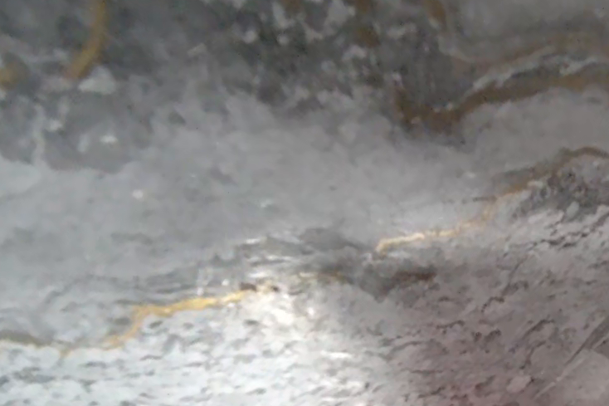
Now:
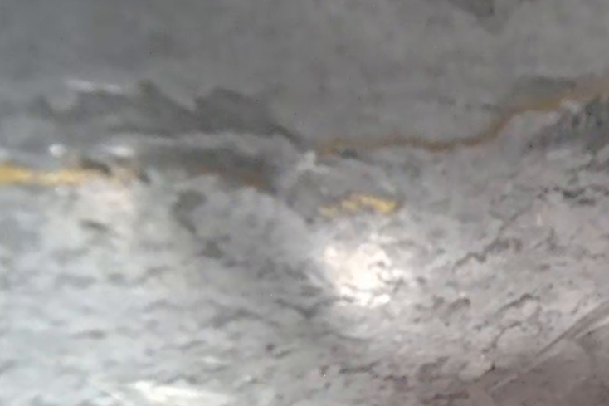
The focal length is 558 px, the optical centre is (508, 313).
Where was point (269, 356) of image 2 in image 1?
[368, 391]
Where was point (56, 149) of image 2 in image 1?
[226, 281]
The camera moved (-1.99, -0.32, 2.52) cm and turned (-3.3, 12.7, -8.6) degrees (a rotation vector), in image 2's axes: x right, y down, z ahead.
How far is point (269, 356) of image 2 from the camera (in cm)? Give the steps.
Same point in image 1: (368, 391)
Lens distortion: small
Without the rotation = (368, 391) rotated by (3.3, -12.7, 8.6) degrees = (219, 331)
Parallax in x = 219 - 269 = -50 px
Pixels from centre = 219 - 508 = -289 px
Depth = (focal length * move right - pixels from centre * move ahead) / parallax = (558 * (-1.99) - (-289) * 2.52) / (-50) = (-1110.42 - (-728.28)) / (-50) = -382.14 / (-50) = 7.6 cm
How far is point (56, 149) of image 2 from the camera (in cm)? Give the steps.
Same point in image 1: (226, 281)
Lens distortion: small, but non-square pixels can throw off triangulation
Depth ~ 5.5 cm
